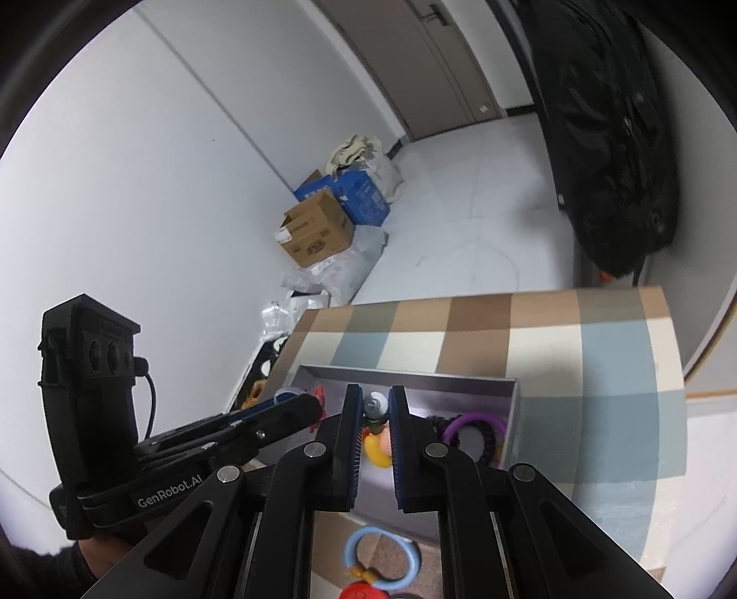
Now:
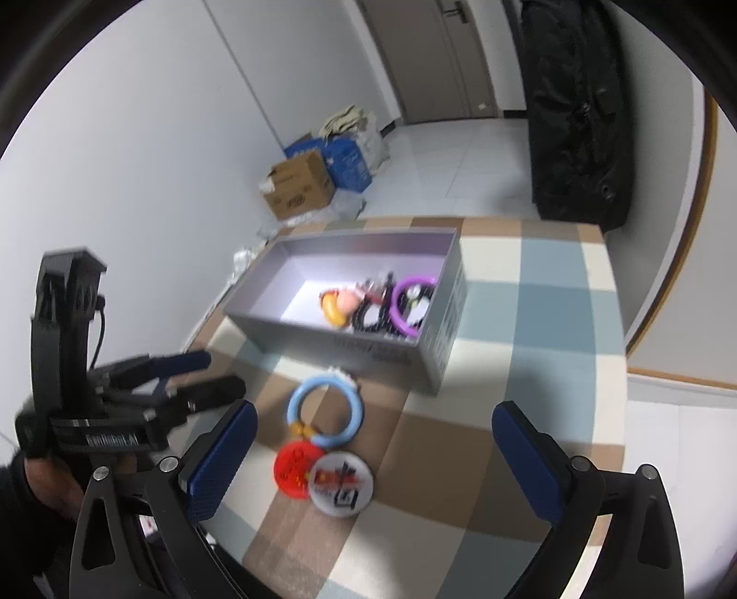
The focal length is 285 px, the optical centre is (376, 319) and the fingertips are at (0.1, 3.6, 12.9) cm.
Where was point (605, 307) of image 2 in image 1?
[673, 411]
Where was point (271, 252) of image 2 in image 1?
[296, 379]
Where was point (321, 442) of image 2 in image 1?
[382, 586]
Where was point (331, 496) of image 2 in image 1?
out of view
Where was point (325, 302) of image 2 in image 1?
[367, 444]
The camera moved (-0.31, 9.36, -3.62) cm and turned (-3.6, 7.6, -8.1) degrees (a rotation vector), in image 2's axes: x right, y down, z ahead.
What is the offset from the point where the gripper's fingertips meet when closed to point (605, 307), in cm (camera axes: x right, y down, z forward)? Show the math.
Same point in image 1: (673, 411)
Lens distortion: too large to triangulate
Depth: about 17.0 cm
Right of the camera: about 18.0 cm
Down from the camera: about -1.0 cm
From the fingertips = (right, down, depth) - fingertips = (18.0, -1.0, 17.0) - (0.1, 3.6, 12.9) = (17.9, -4.6, 4.1) cm
If I closed now, would that point be between the fingertips? no
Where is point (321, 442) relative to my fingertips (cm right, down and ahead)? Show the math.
Same point in image 1: (382, 586)
Lens distortion: too large to triangulate
Depth: about 17.8 cm
Right of the camera: about -3.8 cm
Down from the camera: about 8.3 cm
From the fingertips = (right, down, depth) - fingertips = (-3.8, 8.3, 17.8) - (0.1, 3.6, 12.9) = (-3.9, 4.7, 4.9) cm
If I closed now, would that point be between the fingertips? no
